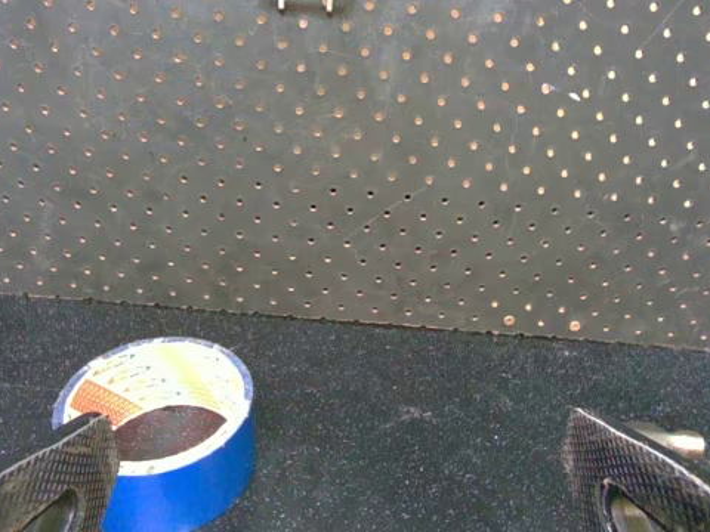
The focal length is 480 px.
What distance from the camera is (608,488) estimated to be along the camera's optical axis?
0.08 meters

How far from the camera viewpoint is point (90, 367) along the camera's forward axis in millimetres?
235

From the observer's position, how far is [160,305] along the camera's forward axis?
0.38 m

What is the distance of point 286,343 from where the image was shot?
1.151 ft

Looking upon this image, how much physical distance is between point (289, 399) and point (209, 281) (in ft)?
0.40

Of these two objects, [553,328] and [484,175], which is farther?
[553,328]

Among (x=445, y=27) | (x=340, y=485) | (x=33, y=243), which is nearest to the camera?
(x=340, y=485)

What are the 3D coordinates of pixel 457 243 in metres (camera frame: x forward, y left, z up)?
(0.351, -0.074, 0.016)

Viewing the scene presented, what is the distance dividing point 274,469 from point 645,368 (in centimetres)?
27.9

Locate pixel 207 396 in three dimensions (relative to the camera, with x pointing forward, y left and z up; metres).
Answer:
(0.289, 0.089, -0.079)

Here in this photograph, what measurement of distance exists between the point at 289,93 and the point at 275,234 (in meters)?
0.10

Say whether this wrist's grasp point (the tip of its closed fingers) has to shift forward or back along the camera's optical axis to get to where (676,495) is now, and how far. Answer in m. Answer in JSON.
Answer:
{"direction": "back", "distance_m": 0.030}

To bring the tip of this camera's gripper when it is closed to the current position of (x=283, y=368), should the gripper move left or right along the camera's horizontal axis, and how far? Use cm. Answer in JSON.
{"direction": "left", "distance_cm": 4.7}

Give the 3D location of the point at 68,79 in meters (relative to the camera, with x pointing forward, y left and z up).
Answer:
(0.308, 0.186, 0.122)

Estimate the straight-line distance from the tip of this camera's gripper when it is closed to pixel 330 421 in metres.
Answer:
0.21

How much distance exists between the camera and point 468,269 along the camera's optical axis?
0.36m

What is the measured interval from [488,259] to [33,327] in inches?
13.08

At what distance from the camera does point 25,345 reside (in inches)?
12.75

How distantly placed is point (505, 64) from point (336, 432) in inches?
9.62

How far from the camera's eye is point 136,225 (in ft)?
1.17

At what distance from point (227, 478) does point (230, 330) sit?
147 mm

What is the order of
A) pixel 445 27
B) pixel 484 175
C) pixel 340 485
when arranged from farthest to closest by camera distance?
pixel 484 175
pixel 445 27
pixel 340 485

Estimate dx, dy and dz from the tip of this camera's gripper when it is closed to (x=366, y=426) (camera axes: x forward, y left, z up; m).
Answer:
(0.195, -0.008, -0.067)

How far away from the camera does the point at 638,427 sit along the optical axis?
0.976ft

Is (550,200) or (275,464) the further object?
(550,200)

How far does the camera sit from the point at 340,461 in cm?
26.9

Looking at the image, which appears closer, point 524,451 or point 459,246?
point 524,451
